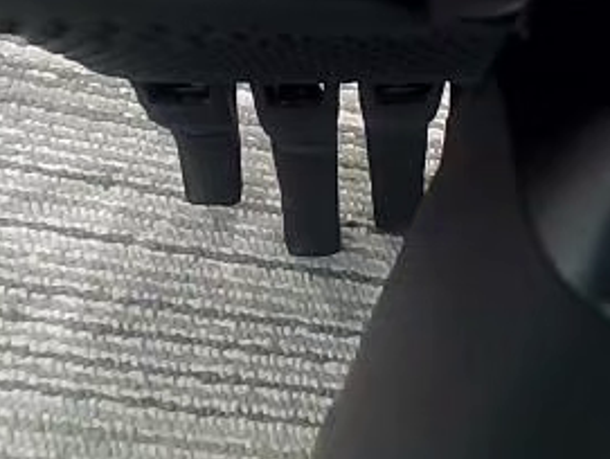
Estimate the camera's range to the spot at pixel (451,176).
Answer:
About 0.067 m from the camera.
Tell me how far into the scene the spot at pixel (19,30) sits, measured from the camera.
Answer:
Approximately 0.071 m.
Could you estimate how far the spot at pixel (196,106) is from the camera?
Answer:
Looks like 0.118 m.
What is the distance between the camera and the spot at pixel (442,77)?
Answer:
Approximately 0.077 m.
